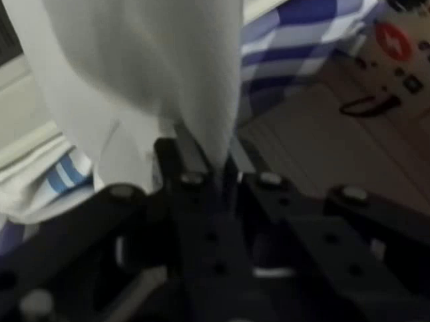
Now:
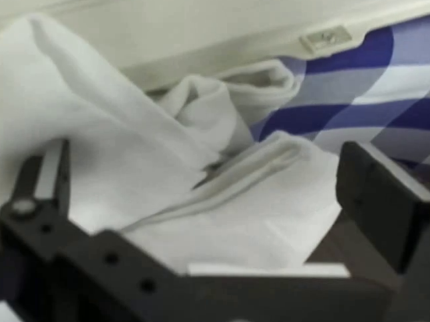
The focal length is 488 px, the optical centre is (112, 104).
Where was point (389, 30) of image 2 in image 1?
hidden
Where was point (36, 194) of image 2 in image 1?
on the gripper
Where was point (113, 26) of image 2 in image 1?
[35, 95]
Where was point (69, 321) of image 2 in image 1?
on the gripper
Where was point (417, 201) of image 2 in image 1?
on the gripper
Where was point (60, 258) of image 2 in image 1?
on the gripper
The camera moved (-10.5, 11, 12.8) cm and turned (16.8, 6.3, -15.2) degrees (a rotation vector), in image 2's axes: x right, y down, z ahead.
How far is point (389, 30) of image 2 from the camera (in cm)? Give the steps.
Same point in image 1: hidden, so can't triangulate
Depth by eye ≈ 23.3 cm
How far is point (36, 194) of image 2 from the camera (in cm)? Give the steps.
Same point in image 1: it moves with the camera, so can't triangulate
Depth by eye ≈ 12.5 cm
